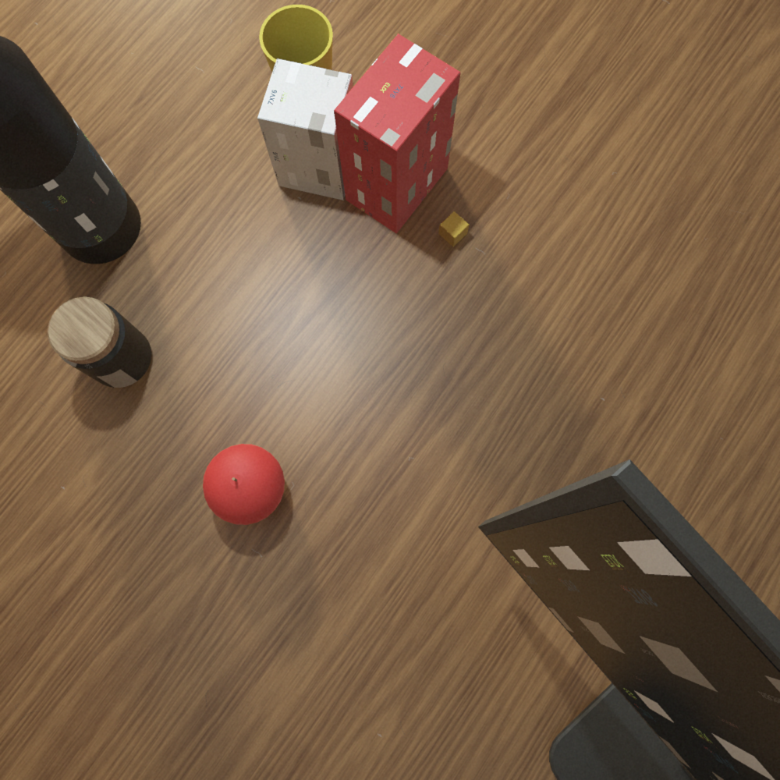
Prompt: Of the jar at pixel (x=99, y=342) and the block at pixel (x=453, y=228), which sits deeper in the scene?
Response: The block.

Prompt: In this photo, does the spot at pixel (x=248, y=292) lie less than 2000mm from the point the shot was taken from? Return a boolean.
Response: True

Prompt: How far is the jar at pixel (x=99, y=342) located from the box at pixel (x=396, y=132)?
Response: 315mm.

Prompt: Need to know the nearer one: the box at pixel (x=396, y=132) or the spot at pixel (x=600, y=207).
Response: The box at pixel (x=396, y=132).

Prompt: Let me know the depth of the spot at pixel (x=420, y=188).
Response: 722mm.

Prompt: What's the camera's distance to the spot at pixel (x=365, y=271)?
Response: 741mm.

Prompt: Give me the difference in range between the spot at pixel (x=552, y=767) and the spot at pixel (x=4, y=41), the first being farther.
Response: 101mm.

